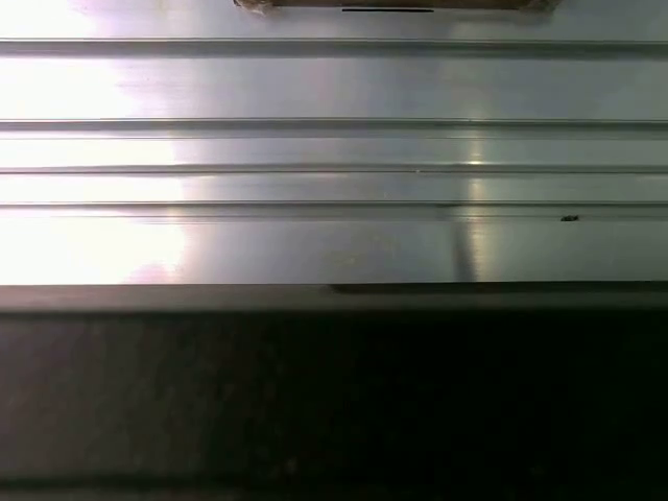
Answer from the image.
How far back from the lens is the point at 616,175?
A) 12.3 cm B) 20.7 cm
B
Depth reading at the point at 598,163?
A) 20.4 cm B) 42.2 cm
A
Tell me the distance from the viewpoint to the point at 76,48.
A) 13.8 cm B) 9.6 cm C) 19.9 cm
C
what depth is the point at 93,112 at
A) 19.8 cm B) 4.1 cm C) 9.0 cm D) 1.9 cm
A
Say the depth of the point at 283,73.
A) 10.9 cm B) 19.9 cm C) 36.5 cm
B
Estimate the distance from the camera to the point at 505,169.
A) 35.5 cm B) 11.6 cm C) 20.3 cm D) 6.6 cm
C
